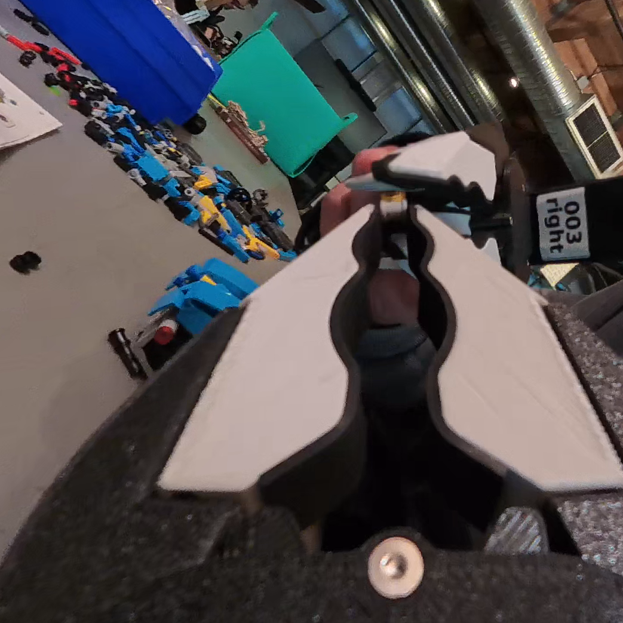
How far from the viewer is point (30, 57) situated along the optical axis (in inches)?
16.61

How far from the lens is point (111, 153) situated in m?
0.44

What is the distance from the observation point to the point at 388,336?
36.0 cm

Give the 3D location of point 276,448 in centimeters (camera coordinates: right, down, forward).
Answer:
(-0.4, 1.9, 7.3)

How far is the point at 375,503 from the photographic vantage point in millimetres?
320

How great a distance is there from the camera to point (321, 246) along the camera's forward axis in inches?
4.45

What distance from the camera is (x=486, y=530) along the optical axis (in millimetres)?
78

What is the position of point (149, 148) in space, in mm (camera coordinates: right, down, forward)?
(-156, -169, 511)

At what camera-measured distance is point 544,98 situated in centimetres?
366.2

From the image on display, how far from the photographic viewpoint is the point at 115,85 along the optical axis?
0.57 m

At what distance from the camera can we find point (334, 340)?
0.09m

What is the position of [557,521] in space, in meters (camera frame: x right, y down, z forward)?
(0.032, 0.026, 0.059)
